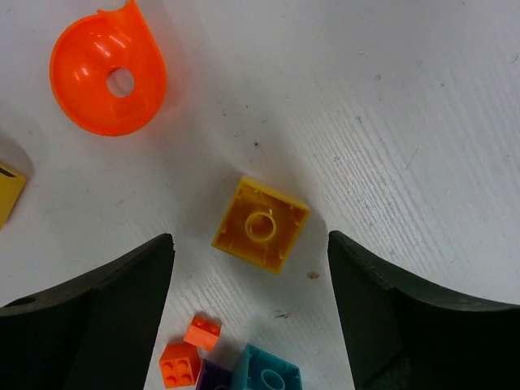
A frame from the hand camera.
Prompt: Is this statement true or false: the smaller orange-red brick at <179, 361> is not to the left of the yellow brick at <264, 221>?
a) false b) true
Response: a)

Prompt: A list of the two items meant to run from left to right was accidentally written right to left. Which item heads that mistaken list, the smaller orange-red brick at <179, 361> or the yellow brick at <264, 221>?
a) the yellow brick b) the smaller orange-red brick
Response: a)

